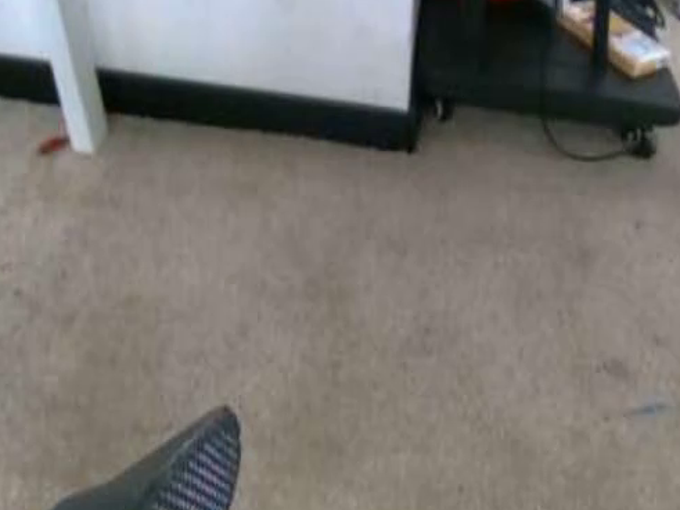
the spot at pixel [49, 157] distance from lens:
0.956 meters
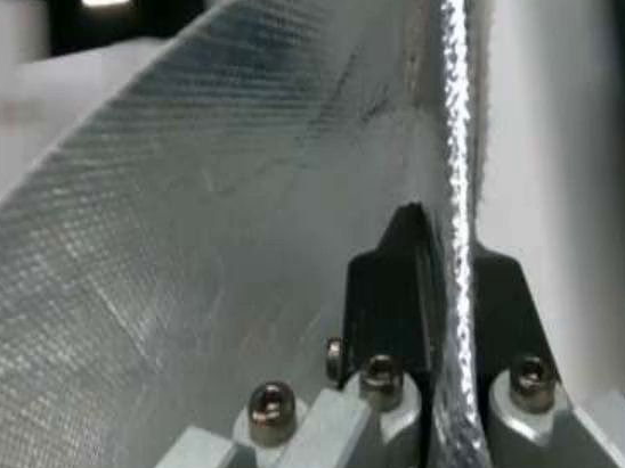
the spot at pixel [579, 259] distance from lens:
0.924 meters
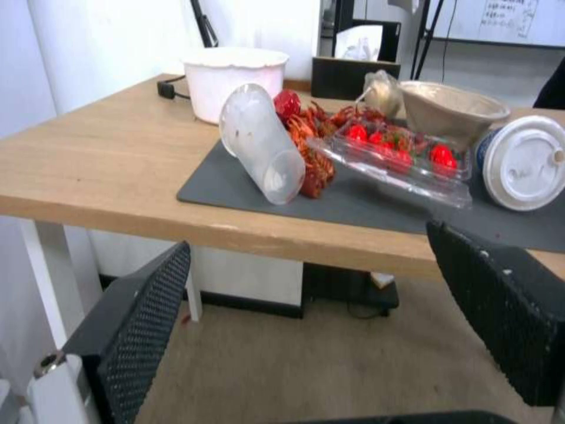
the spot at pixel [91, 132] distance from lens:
0.492 meters
